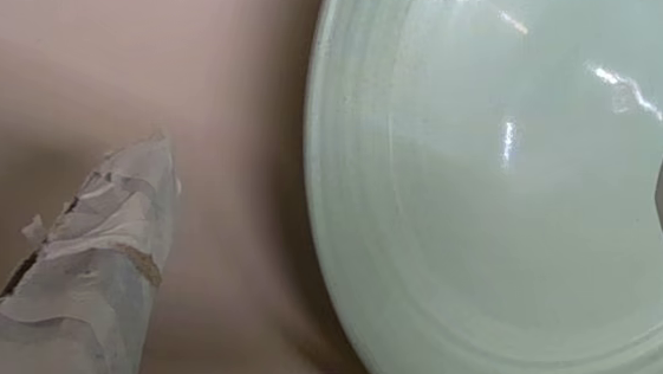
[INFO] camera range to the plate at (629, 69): 209 mm
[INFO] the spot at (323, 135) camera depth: 160 mm
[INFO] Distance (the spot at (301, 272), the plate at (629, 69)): 105 mm
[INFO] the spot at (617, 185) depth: 218 mm
